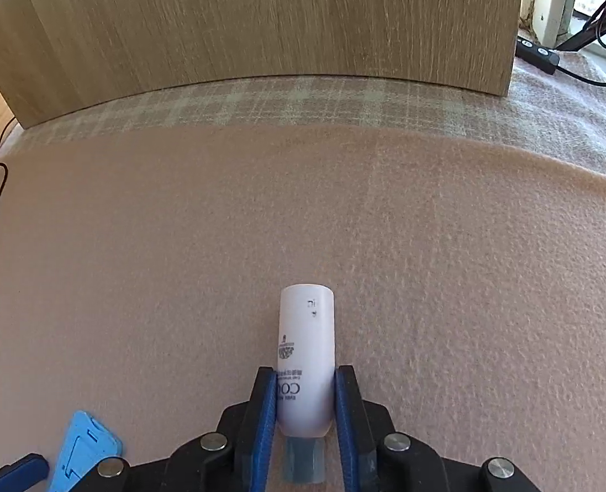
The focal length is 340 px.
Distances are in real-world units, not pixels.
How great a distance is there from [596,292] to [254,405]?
143 millimetres

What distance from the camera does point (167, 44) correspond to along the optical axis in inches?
8.76

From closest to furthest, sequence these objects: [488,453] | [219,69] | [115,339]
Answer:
[488,453]
[115,339]
[219,69]

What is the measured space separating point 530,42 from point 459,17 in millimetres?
86

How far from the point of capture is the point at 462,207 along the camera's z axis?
137 mm

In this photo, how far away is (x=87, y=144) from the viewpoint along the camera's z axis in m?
0.235

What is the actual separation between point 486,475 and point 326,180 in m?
0.133

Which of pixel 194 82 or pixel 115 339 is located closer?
pixel 115 339

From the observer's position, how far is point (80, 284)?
0.166 metres

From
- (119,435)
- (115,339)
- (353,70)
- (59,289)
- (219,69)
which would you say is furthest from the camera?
(219,69)

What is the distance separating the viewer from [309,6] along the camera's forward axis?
18.0cm

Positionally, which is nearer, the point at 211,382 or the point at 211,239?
the point at 211,382

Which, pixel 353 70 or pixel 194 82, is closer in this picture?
pixel 353 70

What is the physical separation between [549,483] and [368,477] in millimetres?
86

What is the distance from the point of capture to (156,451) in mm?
115

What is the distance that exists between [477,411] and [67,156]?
0.329 m

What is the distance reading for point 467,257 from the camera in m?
0.126

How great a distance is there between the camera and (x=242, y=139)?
184 millimetres

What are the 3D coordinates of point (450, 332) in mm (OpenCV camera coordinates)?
(54, 30, 115)

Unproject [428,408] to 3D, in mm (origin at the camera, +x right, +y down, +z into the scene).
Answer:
(44, 55, 104)

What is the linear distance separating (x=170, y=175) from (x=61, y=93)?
25.1 cm

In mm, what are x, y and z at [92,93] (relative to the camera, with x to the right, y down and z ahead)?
(-210, -163, 275)

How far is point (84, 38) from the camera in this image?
0.223 meters
